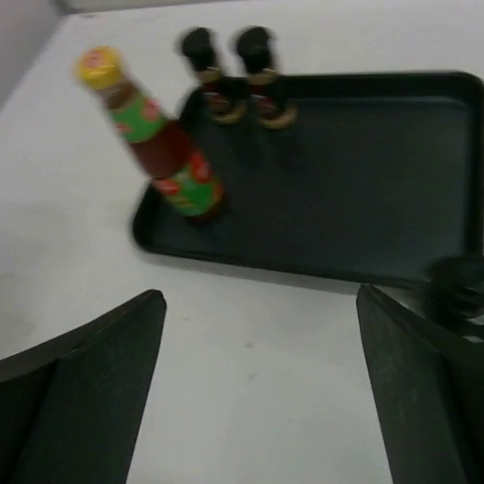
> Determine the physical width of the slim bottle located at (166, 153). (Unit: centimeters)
4 cm.
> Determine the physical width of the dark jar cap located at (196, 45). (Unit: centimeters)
3 cm.
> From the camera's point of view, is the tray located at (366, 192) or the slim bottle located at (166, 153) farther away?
The tray.
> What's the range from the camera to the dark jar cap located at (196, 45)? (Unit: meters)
0.40 m.
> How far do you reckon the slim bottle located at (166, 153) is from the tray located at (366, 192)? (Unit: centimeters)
19 cm.
